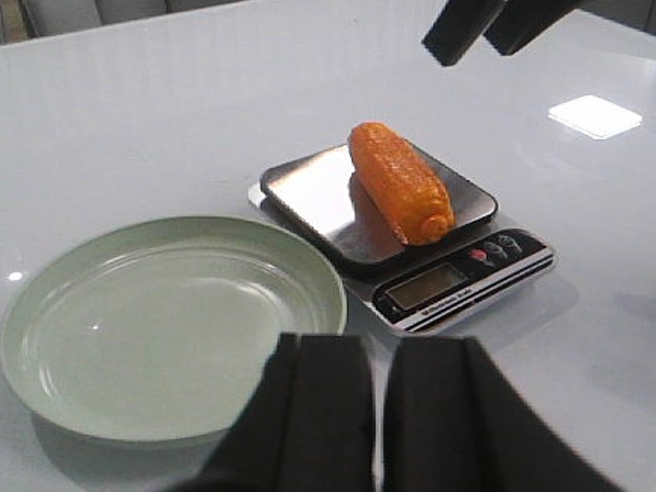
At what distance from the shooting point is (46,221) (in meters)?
0.583

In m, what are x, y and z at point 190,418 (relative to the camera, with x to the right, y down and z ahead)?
(-0.074, 0.093, 0.416)

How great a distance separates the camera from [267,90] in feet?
2.552

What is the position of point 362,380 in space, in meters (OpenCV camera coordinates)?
(0.005, 0.018, 0.099)

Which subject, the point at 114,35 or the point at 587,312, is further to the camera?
the point at 114,35

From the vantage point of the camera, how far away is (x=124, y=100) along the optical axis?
75.4 centimetres

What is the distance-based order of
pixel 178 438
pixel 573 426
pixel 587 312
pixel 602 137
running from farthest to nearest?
pixel 602 137 → pixel 587 312 → pixel 573 426 → pixel 178 438

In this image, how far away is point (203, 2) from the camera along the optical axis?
1.253 meters

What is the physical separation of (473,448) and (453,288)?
1.311 feet

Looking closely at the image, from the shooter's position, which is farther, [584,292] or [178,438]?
[584,292]

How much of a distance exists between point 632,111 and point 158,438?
0.589 m

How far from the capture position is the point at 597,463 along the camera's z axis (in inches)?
15.80

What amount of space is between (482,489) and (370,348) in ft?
1.274

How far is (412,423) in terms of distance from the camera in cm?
9.2

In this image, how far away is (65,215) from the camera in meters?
0.591

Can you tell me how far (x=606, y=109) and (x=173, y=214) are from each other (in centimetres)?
45.4

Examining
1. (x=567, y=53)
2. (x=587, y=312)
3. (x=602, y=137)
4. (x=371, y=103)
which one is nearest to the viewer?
(x=587, y=312)

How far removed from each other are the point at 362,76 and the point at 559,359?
0.445 metres

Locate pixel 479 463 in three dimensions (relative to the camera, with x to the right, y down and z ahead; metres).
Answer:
(0.017, 0.025, 0.085)

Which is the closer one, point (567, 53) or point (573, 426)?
point (573, 426)

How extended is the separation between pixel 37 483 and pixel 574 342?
0.322 metres

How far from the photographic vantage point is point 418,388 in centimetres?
9.8

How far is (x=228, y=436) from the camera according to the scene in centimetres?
8.9
